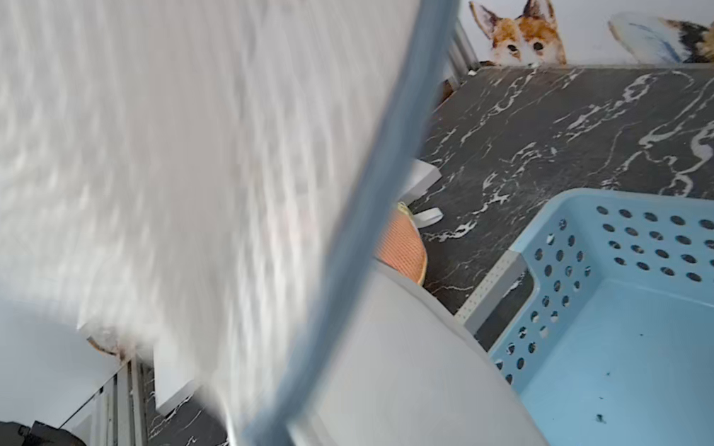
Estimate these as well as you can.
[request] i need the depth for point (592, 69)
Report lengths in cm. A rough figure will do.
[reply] 66 cm
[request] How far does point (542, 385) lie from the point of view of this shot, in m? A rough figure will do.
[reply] 0.39 m
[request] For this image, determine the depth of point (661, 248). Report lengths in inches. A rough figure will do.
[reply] 15 in
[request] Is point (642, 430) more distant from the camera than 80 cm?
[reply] nope
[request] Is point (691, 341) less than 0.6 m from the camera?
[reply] yep
